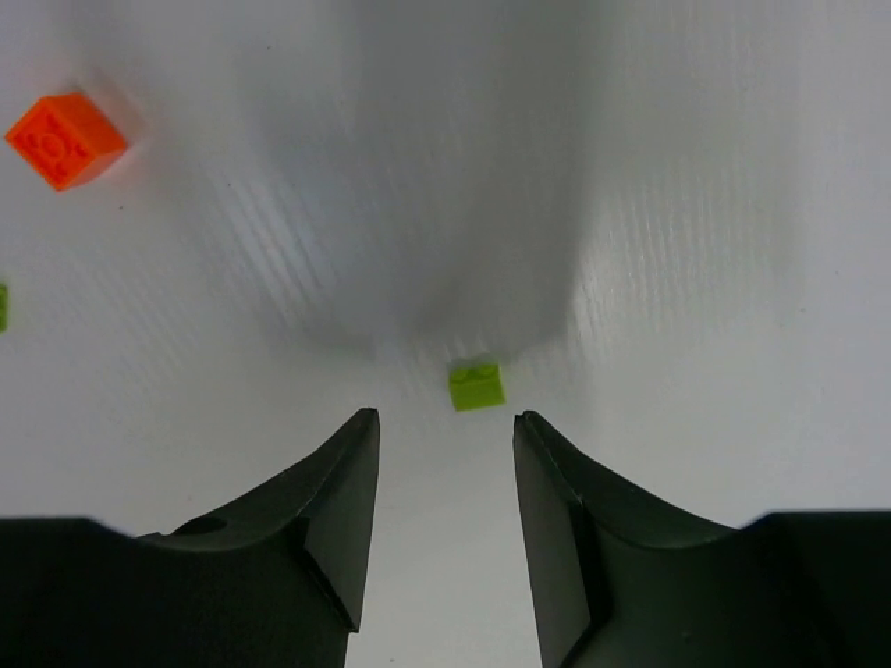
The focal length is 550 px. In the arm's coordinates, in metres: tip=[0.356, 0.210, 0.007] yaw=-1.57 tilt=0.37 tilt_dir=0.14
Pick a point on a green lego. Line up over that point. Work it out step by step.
Green lego: pixel (475, 386)
Going straight down, the gripper lands at: (449, 381)
Offset right in the image ~ 0.008 m
Offset up in the image ~ 0.000 m
Image right, in the arm's axes = (cos(yaw), sin(yaw)) = (cos(-1.57), sin(-1.57)) = (0.001, -1.000)
Image up, in the arm's axes = (-sin(yaw), cos(yaw)) = (1.000, 0.001)
Move = offset right * image right + offset up * image up = 0.008 * (0.001, -1.000) + 0.000 * (1.000, 0.001) = (0.000, -0.008) m
New position = tip + move = (0.356, 0.210) + (0.000, -0.008) = (0.356, 0.202) m
Distance to move = sqrt(0.000**2 + (-0.008)**2) = 0.008 m
Lined up to begin with (within 0.02 m)? 0.008 < 0.02, so yes
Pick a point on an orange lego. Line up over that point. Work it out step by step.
Orange lego: pixel (66, 138)
Going straight down, the gripper lands at: (449, 381)
Offset right in the image ~ -0.090 m
Offset up in the image ~ 0.071 m
Image right, in the arm's axes = (cos(yaw), sin(yaw)) = (cos(-1.57), sin(-1.57)) = (0.001, -1.000)
Image up, in the arm's axes = (-sin(yaw), cos(yaw)) = (1.000, 0.001)
Move = offset right * image right + offset up * image up = -0.090 * (0.001, -1.000) + 0.071 * (1.000, 0.001) = (0.071, 0.090) m
New position = tip + move = (0.356, 0.210) + (0.071, 0.090) = (0.427, 0.300) m
Distance to move = sqrt(0.071**2 + 0.090**2) = 0.115 m
Lined up to begin with (within 0.02 m)? 0.115 >= 0.02, so no
